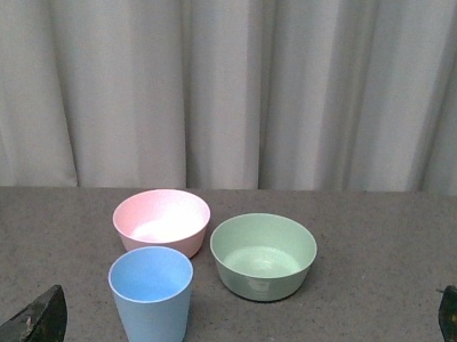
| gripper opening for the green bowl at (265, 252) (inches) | 4.5 |
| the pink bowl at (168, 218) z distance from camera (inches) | 24.3 |
